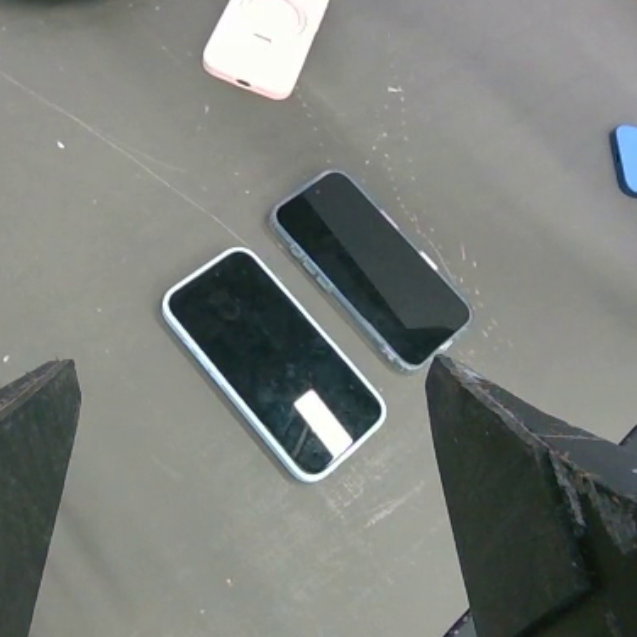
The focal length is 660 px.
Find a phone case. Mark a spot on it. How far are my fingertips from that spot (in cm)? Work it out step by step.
Where the fingertips would meet: pixel (250, 376), depth: about 14.9 cm
Phone case: pixel (265, 31), depth: about 53.4 cm
Ahead = object depth - fingertip depth = 53.4 - 14.9 = 38.5 cm
Right of the fingertips: about 1.5 cm
Down from the fingertips: about -22.9 cm
Total distance = sqrt(ahead^2 + right^2 + down^2) = sqrt(38.5^2 + 1.5^2 + (-22.9)^2) = 44.8 cm
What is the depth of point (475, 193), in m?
0.52
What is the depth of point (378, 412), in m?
0.42
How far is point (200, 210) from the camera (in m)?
0.47
